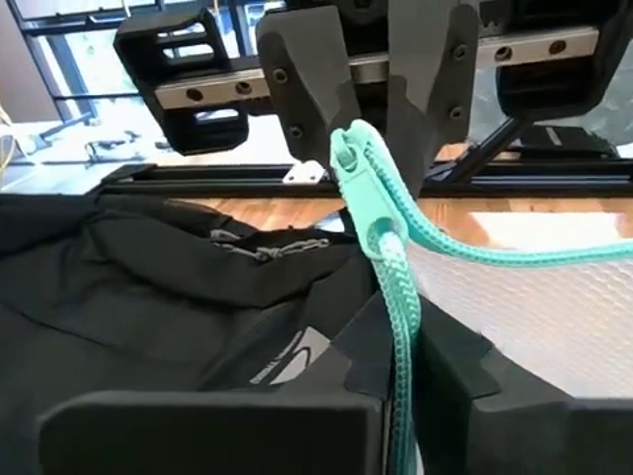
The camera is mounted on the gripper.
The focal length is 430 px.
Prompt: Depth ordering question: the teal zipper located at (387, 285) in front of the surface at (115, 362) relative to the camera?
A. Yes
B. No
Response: A. Yes

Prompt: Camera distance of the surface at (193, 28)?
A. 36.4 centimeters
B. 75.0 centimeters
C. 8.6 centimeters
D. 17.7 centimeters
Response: D. 17.7 centimeters

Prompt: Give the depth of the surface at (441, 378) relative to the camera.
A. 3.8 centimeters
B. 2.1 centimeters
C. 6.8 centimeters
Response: C. 6.8 centimeters

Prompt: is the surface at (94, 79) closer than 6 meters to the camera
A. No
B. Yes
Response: B. Yes

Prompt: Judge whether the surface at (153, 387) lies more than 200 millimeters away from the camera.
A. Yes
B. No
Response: A. Yes

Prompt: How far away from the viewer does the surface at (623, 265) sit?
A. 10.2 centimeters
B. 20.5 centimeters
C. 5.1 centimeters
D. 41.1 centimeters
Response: A. 10.2 centimeters

